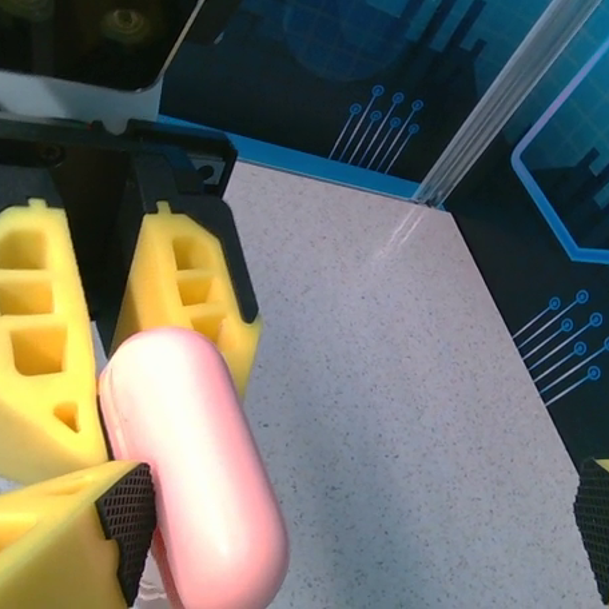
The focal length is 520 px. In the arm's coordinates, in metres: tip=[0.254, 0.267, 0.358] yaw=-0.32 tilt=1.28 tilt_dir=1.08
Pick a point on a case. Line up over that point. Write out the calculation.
Case: at (196, 469)
Where the gripper would land: below the image
Error right in the image ≈ -0.028 m
Error up in the image ≈ 0.004 m
Image right, in the arm's axes = (cos(yaw), sin(yaw)) = (cos(-0.32), sin(-0.32)) = (0.949, -0.315)
Image up, in the arm's axes = (-sin(yaw), cos(yaw)) = (0.315, 0.949)
Move = error right * image right + error up * image up = -0.028 * (0.949, -0.315) + 0.004 * (0.315, 0.949) = (-0.025, 0.013) m
Goal = tip + move = (0.254, 0.267) + (-0.025, 0.013) = (0.229, 0.280) m
Length of the move = sqrt((-0.025)^2 + 0.013^2) = 0.028 m
Lined up already (within 0.02 m)? 0.028 >= 0.02, so no
